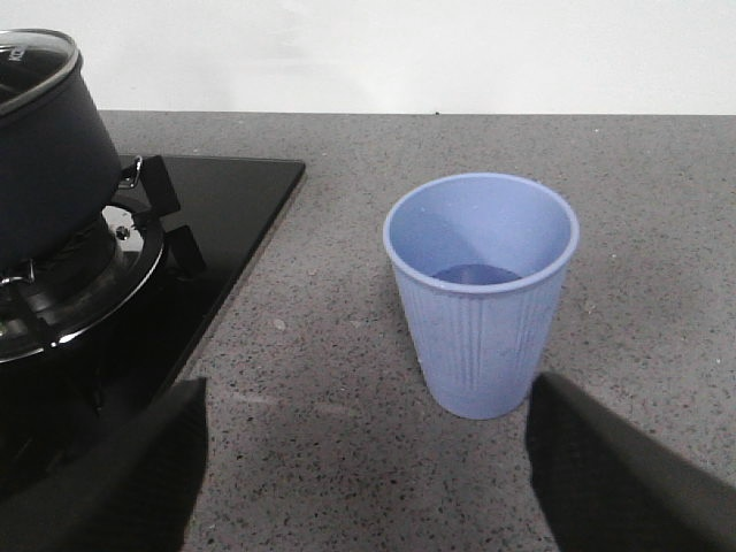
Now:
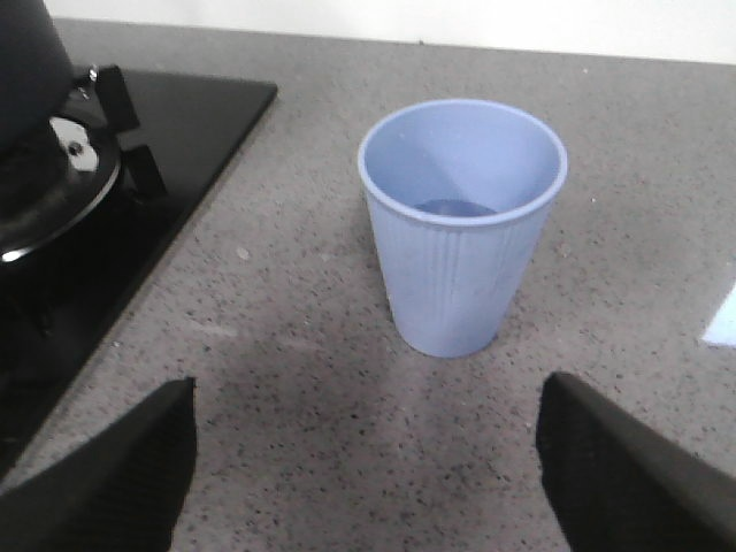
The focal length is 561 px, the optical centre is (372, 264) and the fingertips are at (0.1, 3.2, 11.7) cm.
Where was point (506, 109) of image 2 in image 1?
[518, 180]
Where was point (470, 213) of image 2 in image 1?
[491, 279]
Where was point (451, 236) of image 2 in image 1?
[473, 303]
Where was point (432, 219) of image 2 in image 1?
[454, 287]
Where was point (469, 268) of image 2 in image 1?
[493, 332]
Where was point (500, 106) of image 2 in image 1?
[512, 177]
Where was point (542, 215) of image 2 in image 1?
[558, 279]
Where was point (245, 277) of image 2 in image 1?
[283, 347]
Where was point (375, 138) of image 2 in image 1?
[397, 213]
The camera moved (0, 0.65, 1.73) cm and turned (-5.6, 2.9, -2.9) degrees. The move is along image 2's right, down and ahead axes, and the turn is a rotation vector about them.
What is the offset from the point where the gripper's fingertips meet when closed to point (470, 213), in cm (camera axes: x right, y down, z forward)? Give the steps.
Same point in image 1: (491, 279)
Lens distortion: small
Corrected for the turn = (491, 279) rotated by (5.6, -2.9, 2.9) degrees = (462, 229)
Parallax in y = 229 − 213 = 16 px
Pixels from centre = 229 − 264 = -35 px
Depth = (focal length × move down − pixels from centre × move ahead) / parallax = (561 × 0.65 − (-35) × 1.73) / 16 = (364.65 − (-60.55)) / 16 = 425.2 / 16 = 26.6 cm
Right of the camera = (x − centre x) × depth / focal length = (470 − 372) × 26.6 / 561 = 4.6 cm
Down from the camera = (y − centre y) × depth / focal length = (213 − 264) × 26.6 / 561 = -2.4 cm
Offset = (right, down, depth) − fingertips = (4.6, -2.4, 26.6) − (0.1, 3.2, 11.7) = (4.5, -5.6, 14.9) cm
Between the fingers? no
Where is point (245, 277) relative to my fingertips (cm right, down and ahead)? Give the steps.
Same point in image 1: (283, 347)
Lens distortion: small
Corrected for the turn = (283, 347) rotated by (5.6, -2.9, 2.9) degrees = (252, 287)
Parallax in y = 287 − 277 = 10 px
Pixels from centre = 287 − 264 = 23 px
Depth = (focal length × move down − pixels from centre × move ahead) / parallax = (561 × 0.65 − 23 × 1.73) / 10 = (364.65 − 39.79) / 10 = 324.86 / 10 = 32.5 cm
Right of the camera = (x − centre x) × depth / focal length = (245 − 372) × 32.5 / 561 = -7.4 cm
Down from the camera = (y − centre y) × depth / focal length = (277 − 264) × 32.5 / 561 = 0.8 cm
Offset = (right, down, depth) − fingertips = (-7.4, 0.8, 32.5) − (0.1, 3.2, 11.7) = (-7.5, -2.4, 20.8) cm
Between the fingers? no
